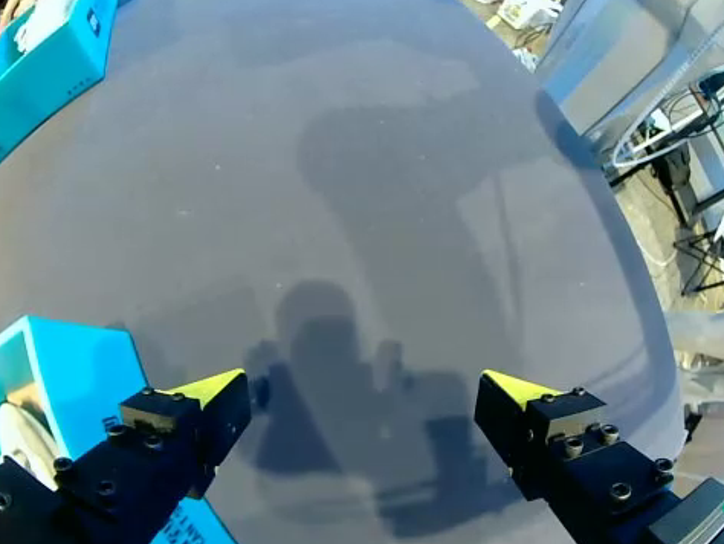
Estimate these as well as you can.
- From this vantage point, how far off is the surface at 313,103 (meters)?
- 0.338 m
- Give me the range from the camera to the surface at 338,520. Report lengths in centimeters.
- 24.9 cm
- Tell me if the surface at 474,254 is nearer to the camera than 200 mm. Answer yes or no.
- no
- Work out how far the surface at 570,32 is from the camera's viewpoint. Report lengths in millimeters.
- 500 mm
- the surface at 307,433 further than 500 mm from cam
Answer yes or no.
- no
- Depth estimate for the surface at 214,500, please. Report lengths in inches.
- 9.4 in
